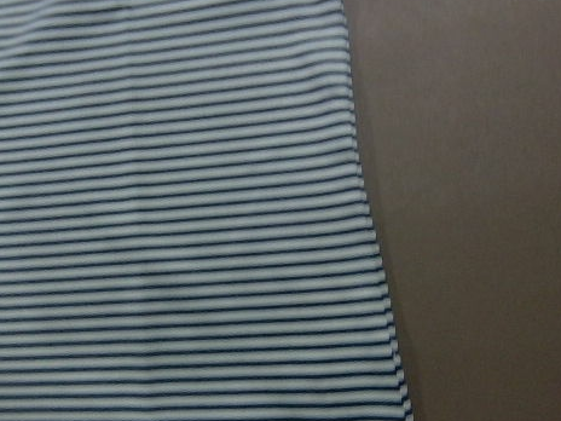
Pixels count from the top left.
### Is the gap between the camera and the spot at <270, 275> smaller than 0.1 metres?
no

### How far are the spot at <79, 261> and the spot at <445, 6> from each other (m)? Round it.
0.22 metres

### Roughly how far is the spot at <481, 160> from the spot at <497, 381> in the actual scene (m)? Round it.
0.10 metres

### What is the distance between the camera and the spot at <79, 261> (m)? Round it.
0.29 metres

### The spot at <385, 145>: more than 0.2 metres from the lens or not?
yes

### How far away does the spot at <481, 160> sit from the point where this was shot (m)? Round it.
0.25 metres

### Please tell me the depth of the spot at <445, 6> as seen from the camera. (Unit: m) Round it.
0.26 metres

